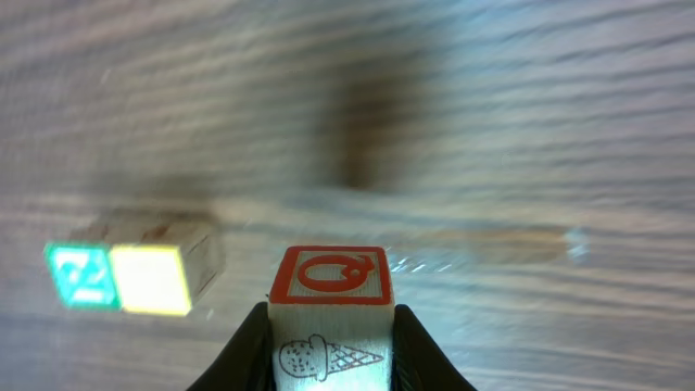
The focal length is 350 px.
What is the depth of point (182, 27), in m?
0.136
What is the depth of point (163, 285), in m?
0.140
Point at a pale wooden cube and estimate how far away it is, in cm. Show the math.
Position in the image: (331, 293)
Opposite edges: (269, 317), (392, 319)
Size in the image = sqrt((392 - 269)^2 + (319 - 317)^2) = 123 px
Physical size: about 2.8 cm
Distance from the camera = focal length * physical size / size in the image = 350 * 2.8 / 123 = 8.0 cm
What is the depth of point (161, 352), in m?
0.195
